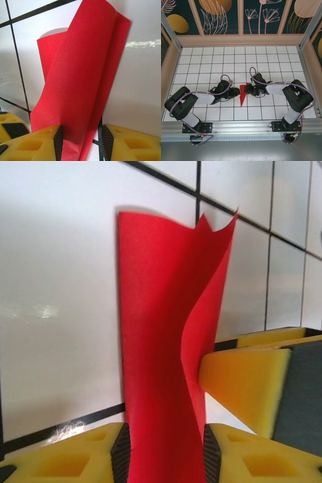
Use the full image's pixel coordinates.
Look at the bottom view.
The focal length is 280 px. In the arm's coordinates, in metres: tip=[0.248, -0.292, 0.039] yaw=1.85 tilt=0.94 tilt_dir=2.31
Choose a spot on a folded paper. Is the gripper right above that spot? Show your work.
Folded paper: at (164, 374)
Going straight down, the gripper lands at: (107, 413)
Offset right in the picture ≈ 0.032 m
Offset up in the picture ≈ 0.011 m
Picture right, in the arm's axes = (cos(yaw), sin(yaw)) = (cos(1.85), sin(1.85)) = (-0.276, 0.961)
Picture up, in the arm's axes = (-sin(yaw), cos(yaw)) = (-0.961, -0.276)
Move = offset right × picture right + offset up × picture up = 0.032 × (-0.276, 0.961) + 0.011 × (-0.961, -0.276) = (-0.019, 0.028) m
New position = tip + move = (0.248, -0.292) + (-0.019, 0.028) = (0.229, -0.264) m
Length of the move = √((-0.019)² + 0.028²) = 0.034 m
Lined up (within 0.02 m)? 0.034 ≥ 0.02, so no
